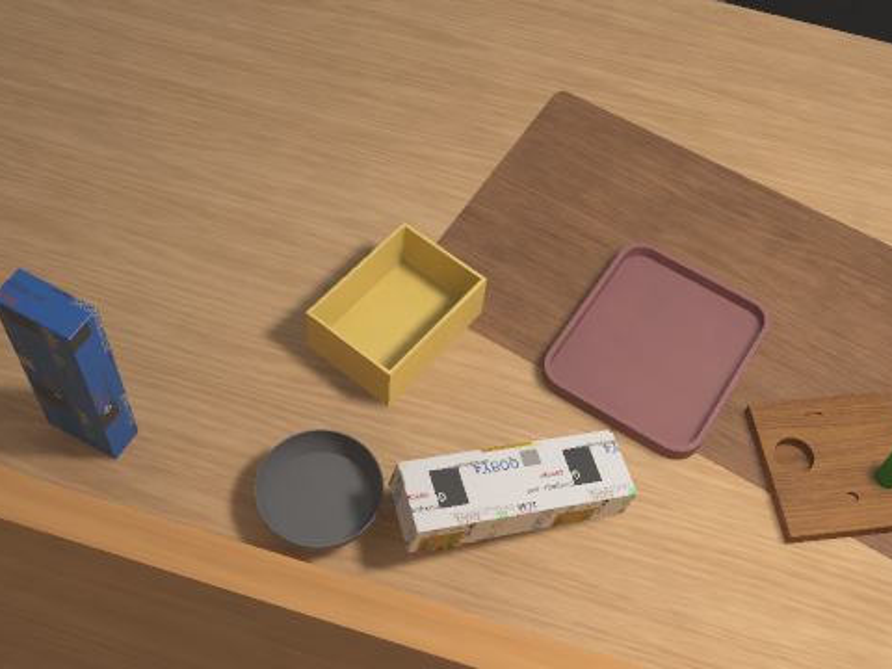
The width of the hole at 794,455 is 38 mm.
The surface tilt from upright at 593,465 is 81 degrees.
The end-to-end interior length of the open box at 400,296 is 137 mm.
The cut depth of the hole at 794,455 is 15 mm.
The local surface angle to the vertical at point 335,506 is 90 degrees.
